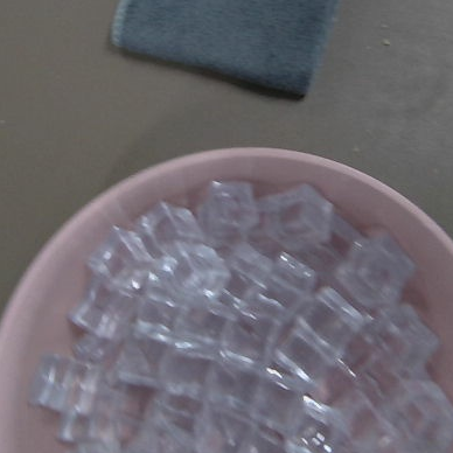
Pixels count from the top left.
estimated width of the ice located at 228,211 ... 3cm.
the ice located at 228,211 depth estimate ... 25cm.
